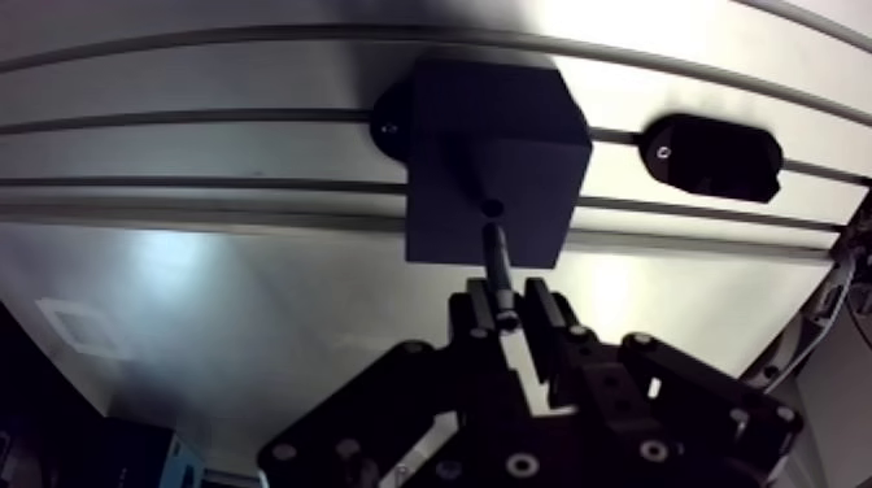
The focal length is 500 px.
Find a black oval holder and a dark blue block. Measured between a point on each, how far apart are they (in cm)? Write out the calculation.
Black oval holder: pixel (714, 156), depth: about 23.8 cm
Dark blue block: pixel (493, 156), depth: about 19.5 cm
Gap in the image plane: about 13.5 cm
Depth gap = 23.8 - 19.5 = 4.3 cm
Straight-line distance = sqrt(gap in the image plane^2 + depth gap^2) = sqrt(13.5^2 + 4.3^2) = 14.2 cm
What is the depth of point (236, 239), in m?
0.322
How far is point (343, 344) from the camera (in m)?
0.409
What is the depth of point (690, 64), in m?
0.231
